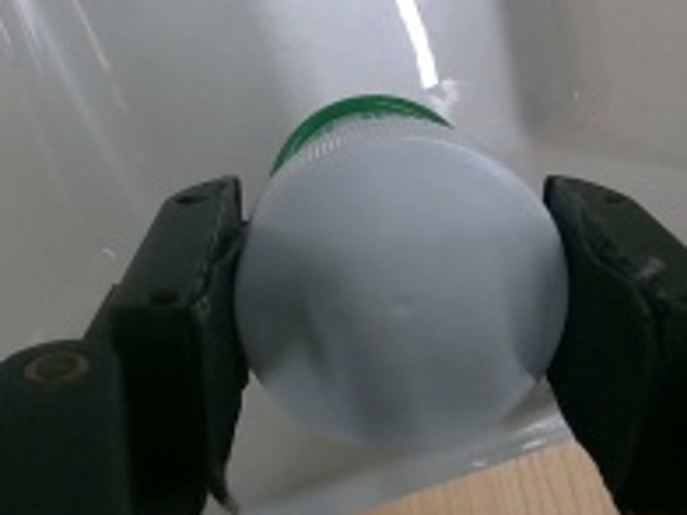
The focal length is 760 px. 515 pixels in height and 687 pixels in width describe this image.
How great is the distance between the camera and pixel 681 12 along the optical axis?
7.10 inches

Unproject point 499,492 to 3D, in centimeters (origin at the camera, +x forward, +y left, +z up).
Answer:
(25.6, -5.1, -7.6)

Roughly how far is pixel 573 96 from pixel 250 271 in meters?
0.156

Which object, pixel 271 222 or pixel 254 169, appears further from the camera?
pixel 254 169

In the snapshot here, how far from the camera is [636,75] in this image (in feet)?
0.662

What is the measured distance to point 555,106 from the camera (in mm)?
217

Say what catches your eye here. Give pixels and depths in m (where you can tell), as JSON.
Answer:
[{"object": "bin floor", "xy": [26, 43], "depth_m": 0.197}, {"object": "green cap", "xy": [327, 113]}]

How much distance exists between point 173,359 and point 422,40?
15.7cm

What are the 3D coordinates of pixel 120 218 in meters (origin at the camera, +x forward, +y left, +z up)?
(0.213, 0.063, 0.011)

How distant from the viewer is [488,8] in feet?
0.684

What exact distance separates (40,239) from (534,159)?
0.140 metres

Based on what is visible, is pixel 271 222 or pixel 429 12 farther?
pixel 429 12

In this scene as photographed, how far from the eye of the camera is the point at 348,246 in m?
0.087

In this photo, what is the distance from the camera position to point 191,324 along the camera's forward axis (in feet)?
0.240

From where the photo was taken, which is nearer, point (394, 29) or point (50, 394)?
point (50, 394)

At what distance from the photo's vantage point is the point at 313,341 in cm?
9.0

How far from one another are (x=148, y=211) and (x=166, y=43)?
47 millimetres

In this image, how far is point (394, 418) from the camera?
0.091m
